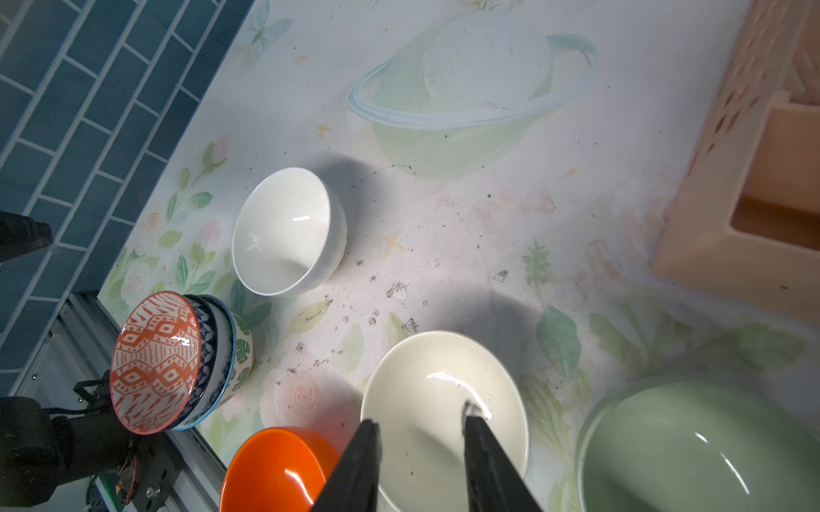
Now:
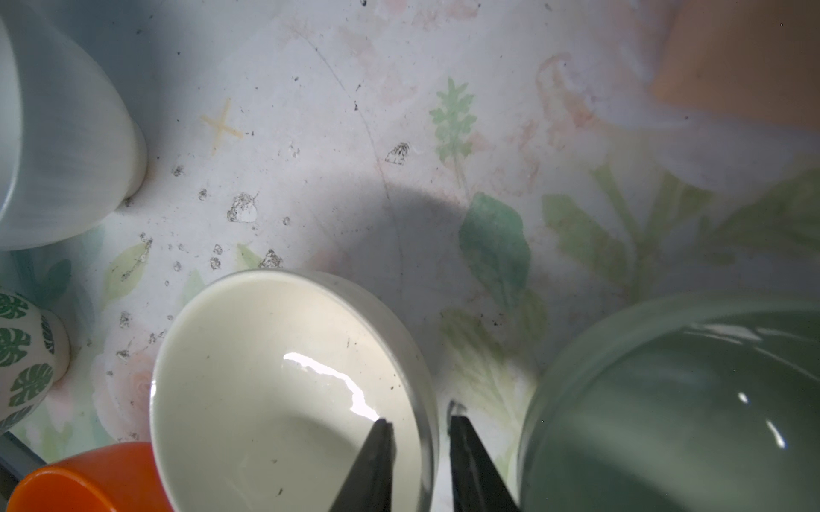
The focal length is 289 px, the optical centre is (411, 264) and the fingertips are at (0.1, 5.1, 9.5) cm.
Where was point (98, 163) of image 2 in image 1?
[334, 257]
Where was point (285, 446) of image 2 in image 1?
[412, 446]
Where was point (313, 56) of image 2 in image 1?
[455, 216]
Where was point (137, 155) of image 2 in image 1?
[343, 252]
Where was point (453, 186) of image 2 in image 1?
[534, 299]
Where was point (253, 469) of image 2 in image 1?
[394, 456]
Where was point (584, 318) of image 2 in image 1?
[615, 392]
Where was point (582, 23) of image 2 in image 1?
[612, 226]
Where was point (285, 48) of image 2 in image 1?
[439, 209]
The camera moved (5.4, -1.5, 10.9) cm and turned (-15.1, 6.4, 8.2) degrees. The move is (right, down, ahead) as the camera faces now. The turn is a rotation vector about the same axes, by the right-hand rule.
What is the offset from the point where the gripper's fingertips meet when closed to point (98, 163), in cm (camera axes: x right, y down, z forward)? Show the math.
Match in image 1: (334, 257)
Lens distortion: small
Corrected for the turn = (334, 257) rotated by (15.1, -6.4, -8.2) degrees = (288, 192)
Parallax in x = 288 − 98 = 190 px
Pixels from centre = 288 − 411 = -123 px
Depth = (focal length × move right − pixels from centre × move ahead) / parallax = (289 × 5.4 − (-123) × 10.9) / 190 = (1560.6 − (-1340.7)) / 190 = 2901.3 / 190 = 15.3 cm
Right of the camera ≈ -16.7 cm
Down from the camera ≈ -5.0 cm
From the fingertips = (right, down, depth) − fingertips = (-16.7, -5.0, 15.3) − (0.1, 5.1, 9.5) = (-16.8, -10.1, 5.8) cm
Between the fingers? no
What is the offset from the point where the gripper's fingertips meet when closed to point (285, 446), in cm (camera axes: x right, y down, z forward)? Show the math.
Match in image 1: (412, 446)
Lens distortion: small
Corrected for the turn = (412, 446) rotated by (15.1, -6.4, -8.2) degrees = (399, 354)
Parallax in x = 399 − 285 = 114 px
Pixels from centre = 399 − 411 = -12 px
Depth = (focal length × move right − pixels from centre × move ahead) / parallax = (289 × 5.4 − (-12) × 10.9) / 114 = (1560.6 − (-130.8)) / 114 = 1691.4 / 114 = 14.8 cm
Right of the camera ≈ -6.5 cm
Down from the camera ≈ 8.7 cm
From the fingertips = (right, down, depth) − fingertips = (-6.5, 8.7, 14.8) − (0.1, 5.1, 9.5) = (-6.6, 3.6, 5.3) cm
Between the fingers? no
